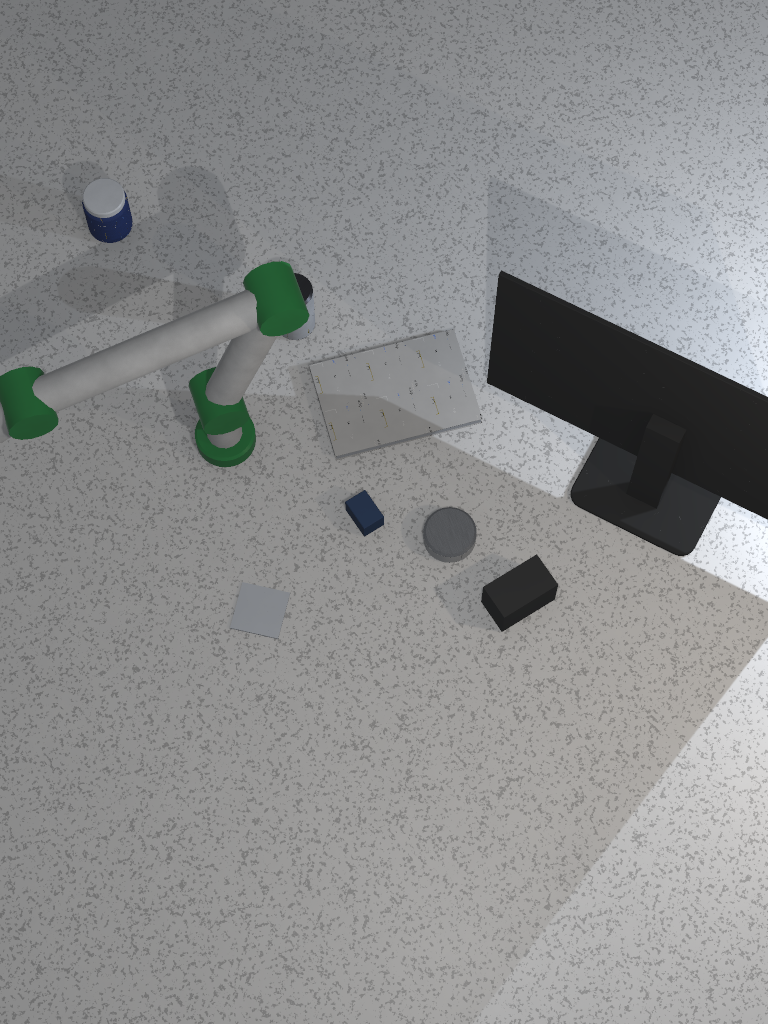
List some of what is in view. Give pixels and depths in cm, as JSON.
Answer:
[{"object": "block", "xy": [519, 593], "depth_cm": 315.4}, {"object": "can", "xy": [449, 534], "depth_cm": 323.0}]

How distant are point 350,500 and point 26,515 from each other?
0.526 meters

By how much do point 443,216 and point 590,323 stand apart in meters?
0.661

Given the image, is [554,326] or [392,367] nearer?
[554,326]

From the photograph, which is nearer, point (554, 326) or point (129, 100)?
point (554, 326)

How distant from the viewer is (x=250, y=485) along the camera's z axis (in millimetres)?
3298

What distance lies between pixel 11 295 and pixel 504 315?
911mm

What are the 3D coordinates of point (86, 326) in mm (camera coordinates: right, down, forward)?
(-499, -311, 3402)

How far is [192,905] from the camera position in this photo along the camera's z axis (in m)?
3.053

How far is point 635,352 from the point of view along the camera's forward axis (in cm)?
289.9

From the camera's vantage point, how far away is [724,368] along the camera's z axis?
3.373m

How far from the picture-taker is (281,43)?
3.603 m

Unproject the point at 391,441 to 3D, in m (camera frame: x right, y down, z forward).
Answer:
(0.012, -0.115, 3.308)

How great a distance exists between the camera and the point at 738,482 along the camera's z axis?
3100 mm

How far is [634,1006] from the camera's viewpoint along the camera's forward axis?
9.840ft

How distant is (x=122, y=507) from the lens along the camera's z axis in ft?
10.777

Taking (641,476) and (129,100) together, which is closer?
(641,476)

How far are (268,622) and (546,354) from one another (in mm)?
614
